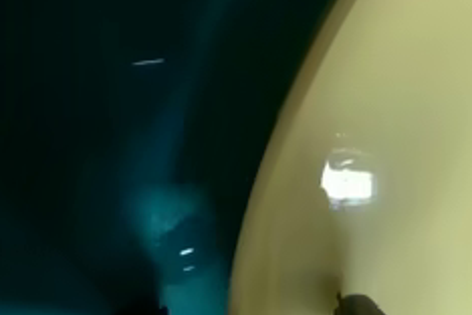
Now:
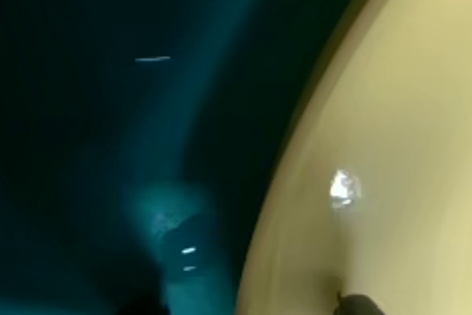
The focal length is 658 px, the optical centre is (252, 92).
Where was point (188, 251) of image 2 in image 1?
[186, 252]
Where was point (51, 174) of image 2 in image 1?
[41, 177]
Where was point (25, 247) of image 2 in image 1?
[20, 250]
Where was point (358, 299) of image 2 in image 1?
on the gripper
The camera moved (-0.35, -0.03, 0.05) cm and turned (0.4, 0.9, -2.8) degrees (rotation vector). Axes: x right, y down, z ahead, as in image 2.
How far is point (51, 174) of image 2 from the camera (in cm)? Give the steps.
Match in image 1: (41, 177)
Lens distortion: small
Corrected for the turn = (41, 177) rotated by (-0.4, -0.9, 2.8) degrees = (25, 171)
Parallax in x = 25 - 51 = -26 px
Pixels from centre = 25 - 252 = -227 px
Depth = (focal length × move right - pixels from centre × move ahead) / parallax = (658 × (-0.35) - (-227) × 0.05) / (-26) = (-230.3 - (-11.35)) / (-26) = -218.95 / (-26) = 8.4 cm
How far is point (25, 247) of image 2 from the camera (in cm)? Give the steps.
Match in image 1: (20, 250)
Lens distortion: small
Corrected for the turn = (20, 250) rotated by (-0.4, -0.9, 2.8) degrees = (0, 244)
Parallax in x = 0 - 25 = -25 px
Pixels from centre = 0 - 252 = -252 px
Depth = (focal length × move right - pixels from centre × move ahead) / parallax = (658 × (-0.35) - (-252) × 0.05) / (-25) = (-230.3 - (-12.6)) / (-25) = -217.7 / (-25) = 8.7 cm
